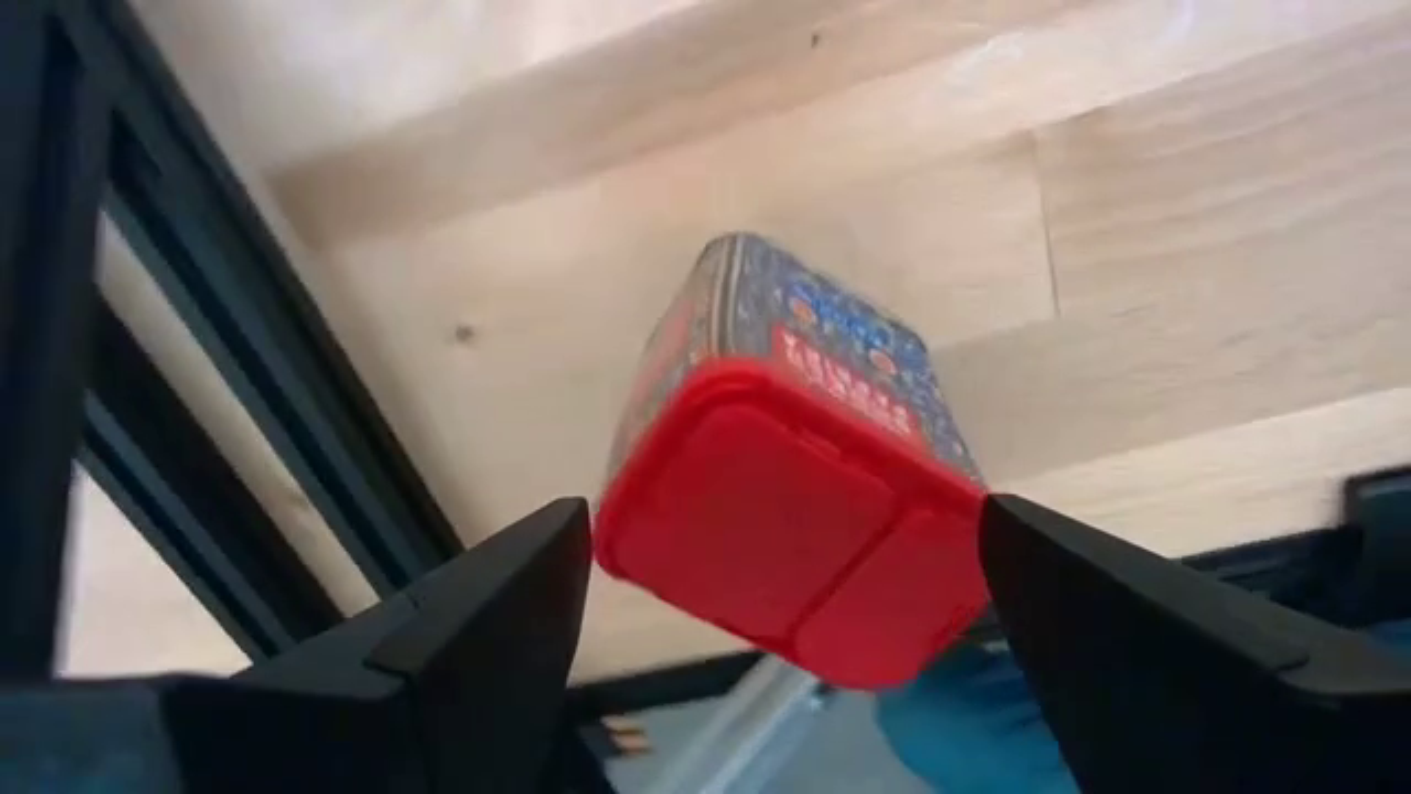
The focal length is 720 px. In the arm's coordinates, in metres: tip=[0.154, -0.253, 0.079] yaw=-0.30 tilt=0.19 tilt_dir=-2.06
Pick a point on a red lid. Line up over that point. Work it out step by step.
Red lid: pixel (783, 530)
Spot straight below the gripper: (776, 505)
Error right in the picture ≈ 0.001 m
Error up in the picture ≈ -0.005 m
Picture right, in the arm's axes = (cos(yaw), sin(yaw)) = (cos(-0.30), sin(-0.30)) = (0.955, -0.296)
Picture up, in the arm's axes = (-sin(yaw), cos(yaw)) = (0.296, 0.955)
Move = error right · picture right + error up · picture up = 0.001 · (0.955, -0.296) + (-0.005) · (0.296, 0.955) = (-0.001, -0.005) m
Goal = tip + move = (0.154, -0.253) + (-0.001, -0.005) = (0.153, -0.258) m
Length of the move = √((-0.001)² + (-0.005)²) = 0.005 m
Lined up before moving (within 0.02 m)? 0.005 < 0.02, so yes
